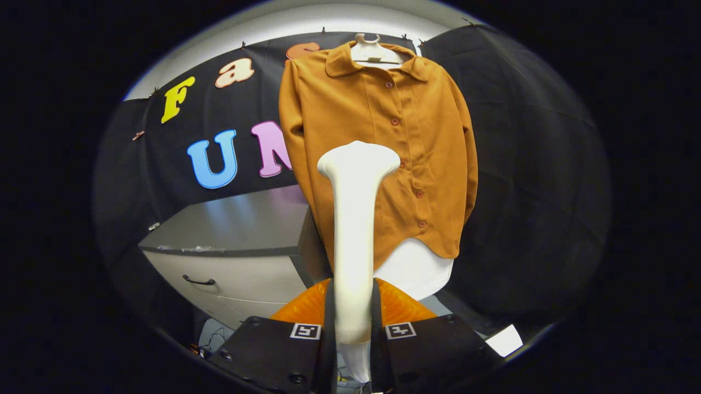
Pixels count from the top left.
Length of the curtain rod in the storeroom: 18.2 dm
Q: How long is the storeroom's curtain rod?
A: The curtain rod is 18.2 dm long.
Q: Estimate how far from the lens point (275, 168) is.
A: 0.800 m
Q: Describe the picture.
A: A fisheye view from a gripper holding a white object in front of a hanging orange-brown shirt, with a grey-topped cabinet and colourful letters on black fabric behind.
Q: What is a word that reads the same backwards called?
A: A palindrome
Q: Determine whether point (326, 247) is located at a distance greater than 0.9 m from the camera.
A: no
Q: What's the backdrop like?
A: Black fabric hangs across the background, with a pale wall visible above it.
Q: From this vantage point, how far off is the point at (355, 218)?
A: 0.137 m
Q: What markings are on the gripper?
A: There are small square black-and-white markers on it.
